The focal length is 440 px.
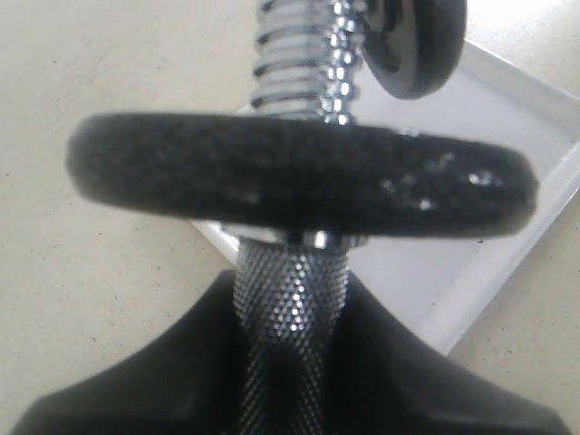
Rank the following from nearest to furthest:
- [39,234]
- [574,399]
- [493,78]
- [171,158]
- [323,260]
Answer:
[171,158] → [323,260] → [574,399] → [39,234] → [493,78]

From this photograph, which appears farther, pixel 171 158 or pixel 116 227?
pixel 116 227

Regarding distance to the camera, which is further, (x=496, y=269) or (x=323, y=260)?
(x=496, y=269)

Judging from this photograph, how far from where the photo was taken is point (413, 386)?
6.4 centimetres

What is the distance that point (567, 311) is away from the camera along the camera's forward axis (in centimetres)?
23.4

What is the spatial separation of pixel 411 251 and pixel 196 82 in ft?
0.669

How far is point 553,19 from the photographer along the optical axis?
36.3 centimetres

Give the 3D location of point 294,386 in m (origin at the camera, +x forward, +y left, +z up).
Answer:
(0.088, -0.001, -0.037)

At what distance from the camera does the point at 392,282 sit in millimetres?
242

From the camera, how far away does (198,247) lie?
261 millimetres

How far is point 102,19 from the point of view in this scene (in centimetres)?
39.1

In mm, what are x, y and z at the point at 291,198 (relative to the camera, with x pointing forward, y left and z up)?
(59, 0, 0)

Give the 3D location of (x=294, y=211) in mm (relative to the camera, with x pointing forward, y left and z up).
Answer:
(60, -1, -2)

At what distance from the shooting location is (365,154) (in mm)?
60

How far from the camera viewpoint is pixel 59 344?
0.233 metres

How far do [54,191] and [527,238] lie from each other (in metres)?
0.288

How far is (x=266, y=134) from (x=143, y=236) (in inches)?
8.86

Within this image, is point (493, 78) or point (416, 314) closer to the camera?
point (416, 314)

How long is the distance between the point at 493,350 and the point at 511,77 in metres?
0.198

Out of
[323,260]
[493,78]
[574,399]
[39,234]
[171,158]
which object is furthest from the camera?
[493,78]

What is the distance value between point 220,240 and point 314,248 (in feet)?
0.599

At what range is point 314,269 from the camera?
0.088 metres

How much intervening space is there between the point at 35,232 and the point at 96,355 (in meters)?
0.091
